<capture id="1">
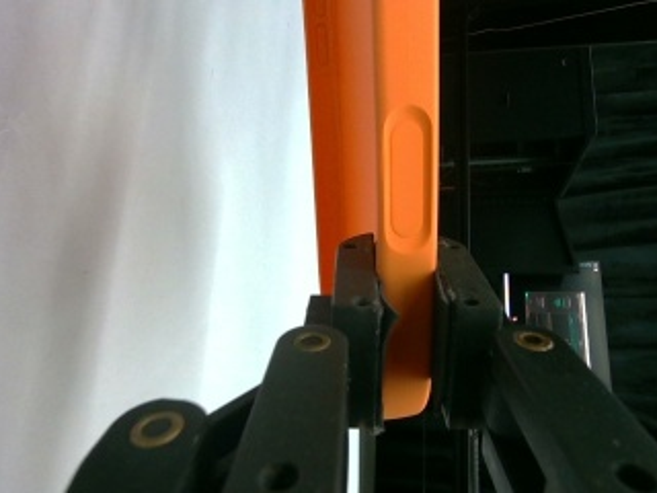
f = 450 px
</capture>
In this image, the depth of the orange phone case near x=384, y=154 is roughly 7.9 cm.
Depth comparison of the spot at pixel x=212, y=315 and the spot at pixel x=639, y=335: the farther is the spot at pixel x=639, y=335.
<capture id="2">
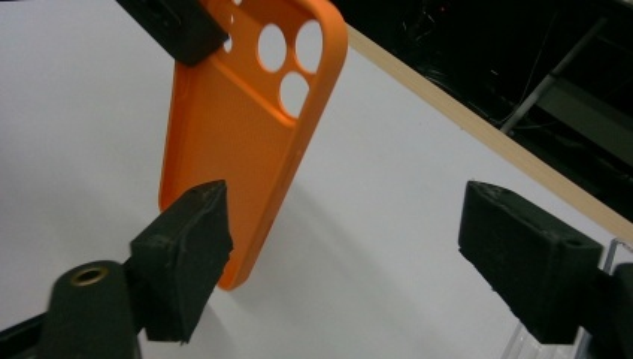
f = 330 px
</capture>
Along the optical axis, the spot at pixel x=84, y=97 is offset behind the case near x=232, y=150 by 13.5 cm.
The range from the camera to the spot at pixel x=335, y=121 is 35.8 cm.
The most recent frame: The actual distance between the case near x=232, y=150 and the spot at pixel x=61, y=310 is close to 10.8 cm.
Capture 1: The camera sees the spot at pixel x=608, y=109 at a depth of 213.1 cm.
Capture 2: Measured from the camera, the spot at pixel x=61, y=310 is 5.1 cm away.
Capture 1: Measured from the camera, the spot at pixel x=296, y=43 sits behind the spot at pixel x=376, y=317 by 23.8 cm.
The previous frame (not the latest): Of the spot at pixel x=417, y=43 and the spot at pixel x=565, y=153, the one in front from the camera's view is the spot at pixel x=417, y=43.
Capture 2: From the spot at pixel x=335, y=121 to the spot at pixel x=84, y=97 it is 24.0 cm.
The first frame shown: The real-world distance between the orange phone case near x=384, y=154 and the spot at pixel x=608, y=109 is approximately 257.3 cm.
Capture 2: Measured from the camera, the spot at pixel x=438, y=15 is 181.7 cm away.
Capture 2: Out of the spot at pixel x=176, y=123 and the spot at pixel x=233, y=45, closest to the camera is the spot at pixel x=233, y=45.
